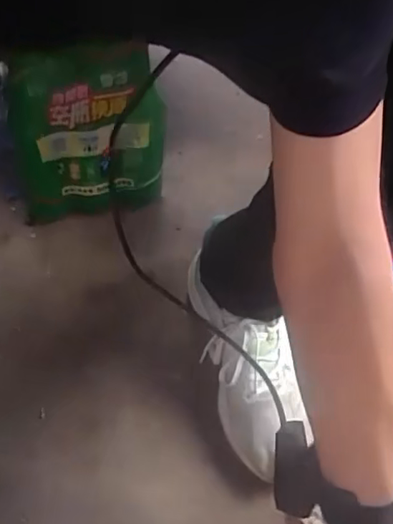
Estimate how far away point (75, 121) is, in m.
0.69
